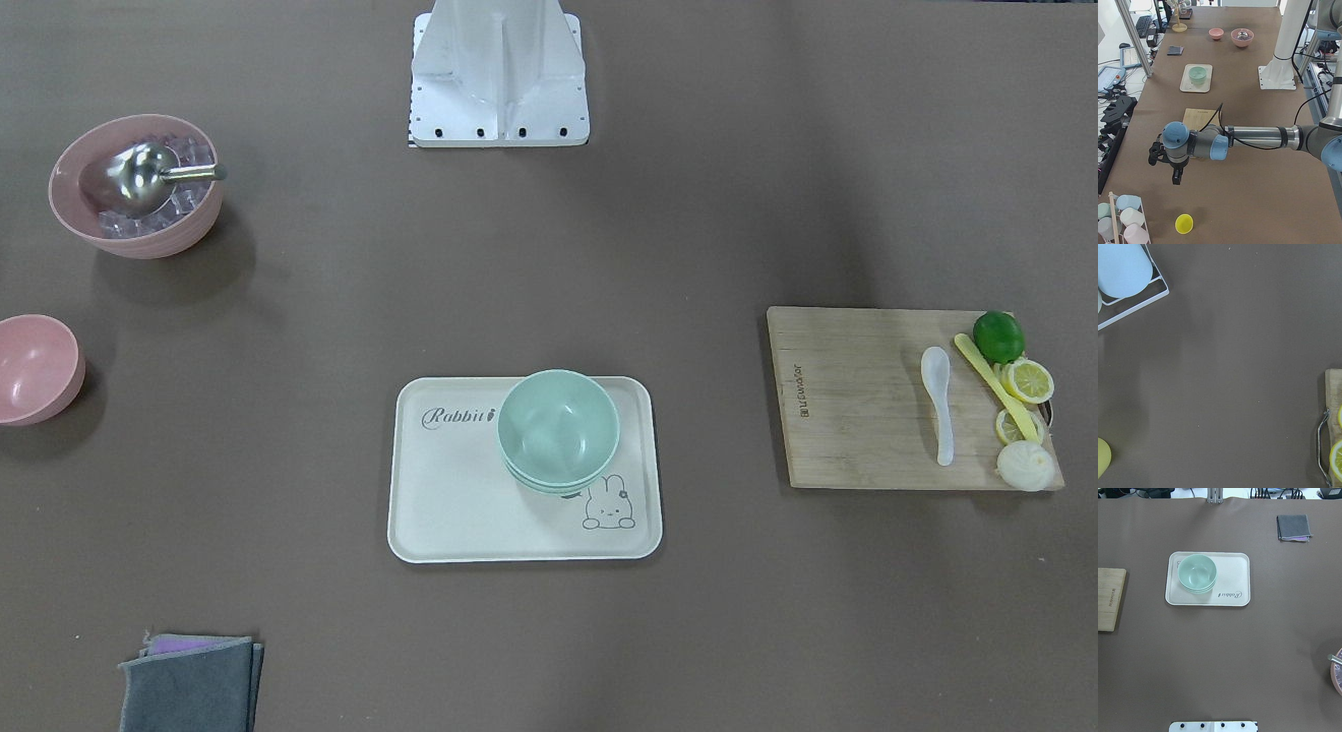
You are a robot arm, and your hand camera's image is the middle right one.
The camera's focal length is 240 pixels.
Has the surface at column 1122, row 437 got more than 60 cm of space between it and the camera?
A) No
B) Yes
A
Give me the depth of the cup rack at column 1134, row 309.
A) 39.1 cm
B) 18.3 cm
A
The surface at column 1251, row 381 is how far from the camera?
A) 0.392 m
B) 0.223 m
A
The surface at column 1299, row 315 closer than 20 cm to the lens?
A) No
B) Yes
A
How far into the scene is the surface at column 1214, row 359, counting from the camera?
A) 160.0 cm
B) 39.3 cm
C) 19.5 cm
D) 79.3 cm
B
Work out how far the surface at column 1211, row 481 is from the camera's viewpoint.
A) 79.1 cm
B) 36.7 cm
B
